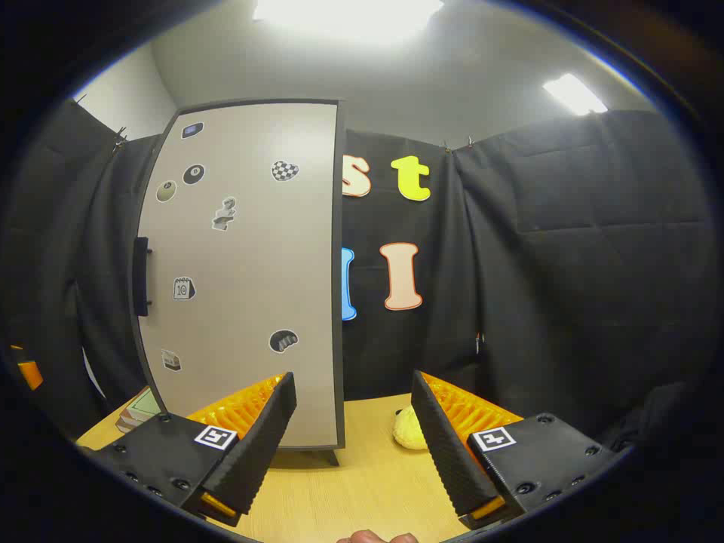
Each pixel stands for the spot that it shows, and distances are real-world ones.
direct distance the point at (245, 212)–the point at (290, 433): 49.5 centimeters
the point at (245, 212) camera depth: 35.2 centimeters
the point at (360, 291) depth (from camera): 110.4 centimeters
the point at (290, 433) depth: 37.8 centimeters
